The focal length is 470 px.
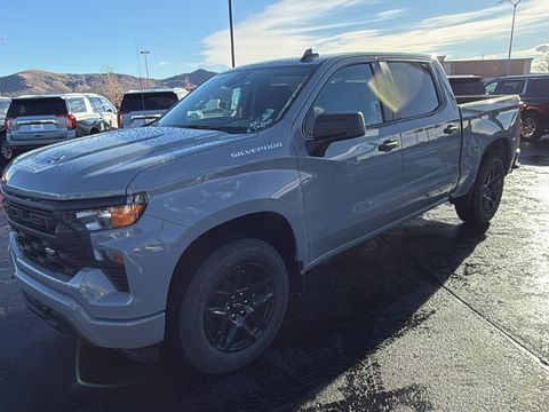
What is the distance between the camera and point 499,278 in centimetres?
434

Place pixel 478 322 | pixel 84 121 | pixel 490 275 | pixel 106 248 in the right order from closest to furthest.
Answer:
1. pixel 106 248
2. pixel 478 322
3. pixel 490 275
4. pixel 84 121

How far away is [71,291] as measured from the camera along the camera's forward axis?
8.12 feet

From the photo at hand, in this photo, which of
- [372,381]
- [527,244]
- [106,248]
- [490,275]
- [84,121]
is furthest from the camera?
[84,121]

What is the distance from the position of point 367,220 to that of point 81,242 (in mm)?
2205

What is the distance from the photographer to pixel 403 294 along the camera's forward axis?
13.3ft

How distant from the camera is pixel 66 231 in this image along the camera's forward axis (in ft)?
7.86

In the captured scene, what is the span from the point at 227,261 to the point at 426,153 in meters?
2.37

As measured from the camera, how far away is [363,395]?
277cm

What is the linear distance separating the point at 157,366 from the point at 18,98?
10.8 metres

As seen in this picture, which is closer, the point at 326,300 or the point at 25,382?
the point at 25,382

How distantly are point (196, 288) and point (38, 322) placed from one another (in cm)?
188

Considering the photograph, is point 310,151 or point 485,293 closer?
point 310,151

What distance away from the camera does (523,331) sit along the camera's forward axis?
11.2ft

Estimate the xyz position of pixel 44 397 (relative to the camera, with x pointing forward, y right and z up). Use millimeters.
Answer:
(2788, -1391, -1156)

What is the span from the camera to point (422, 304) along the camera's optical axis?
152 inches

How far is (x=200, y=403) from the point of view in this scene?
273 cm

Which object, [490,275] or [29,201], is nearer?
[29,201]

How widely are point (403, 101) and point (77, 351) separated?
331 centimetres

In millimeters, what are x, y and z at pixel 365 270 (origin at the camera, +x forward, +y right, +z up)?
(4627, 896, -637)

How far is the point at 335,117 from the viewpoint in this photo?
303cm

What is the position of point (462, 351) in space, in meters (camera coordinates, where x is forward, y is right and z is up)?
(3.18, 1.27, -0.98)

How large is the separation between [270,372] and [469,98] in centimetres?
512
